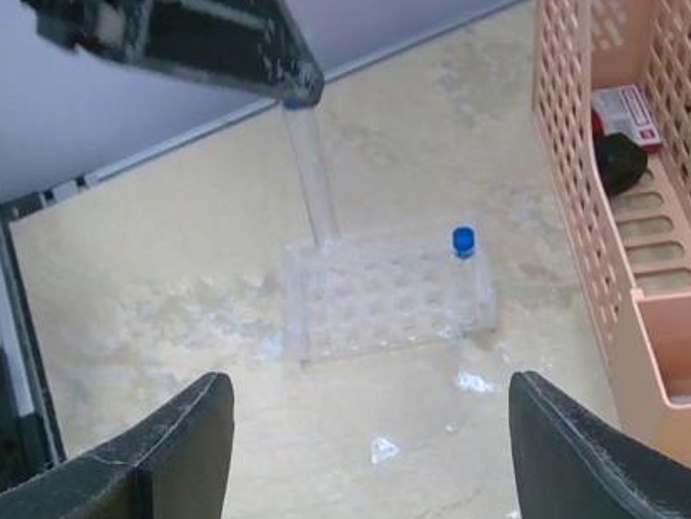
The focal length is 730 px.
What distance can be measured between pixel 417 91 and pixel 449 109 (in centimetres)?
3.9

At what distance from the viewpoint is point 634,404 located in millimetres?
375

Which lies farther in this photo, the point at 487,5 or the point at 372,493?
the point at 487,5

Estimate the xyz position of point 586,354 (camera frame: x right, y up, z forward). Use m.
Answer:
(0.151, -0.059, 0.445)

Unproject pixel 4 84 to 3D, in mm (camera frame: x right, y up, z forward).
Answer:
(-276, 141, 609)

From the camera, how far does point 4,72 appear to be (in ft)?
1.977

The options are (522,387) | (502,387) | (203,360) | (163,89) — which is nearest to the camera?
(522,387)

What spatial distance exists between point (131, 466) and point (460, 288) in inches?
16.25

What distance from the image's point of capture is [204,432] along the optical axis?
12.1 centimetres

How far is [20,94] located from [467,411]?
17.76 inches

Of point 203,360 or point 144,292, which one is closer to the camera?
point 203,360

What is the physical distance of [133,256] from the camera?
566 millimetres

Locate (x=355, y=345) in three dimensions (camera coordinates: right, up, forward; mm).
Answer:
(7, -57, 478)

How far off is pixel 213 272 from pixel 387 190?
146mm

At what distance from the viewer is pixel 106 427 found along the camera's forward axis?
0.472 metres

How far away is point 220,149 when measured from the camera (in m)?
0.630

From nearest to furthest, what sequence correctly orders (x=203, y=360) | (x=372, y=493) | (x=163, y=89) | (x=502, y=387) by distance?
(x=372, y=493), (x=502, y=387), (x=203, y=360), (x=163, y=89)

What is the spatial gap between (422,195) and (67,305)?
0.277 m

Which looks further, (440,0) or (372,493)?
(440,0)

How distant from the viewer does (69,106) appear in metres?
0.643

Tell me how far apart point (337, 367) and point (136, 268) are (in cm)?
18.6

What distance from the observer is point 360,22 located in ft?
2.308

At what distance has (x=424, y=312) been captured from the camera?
0.484 metres
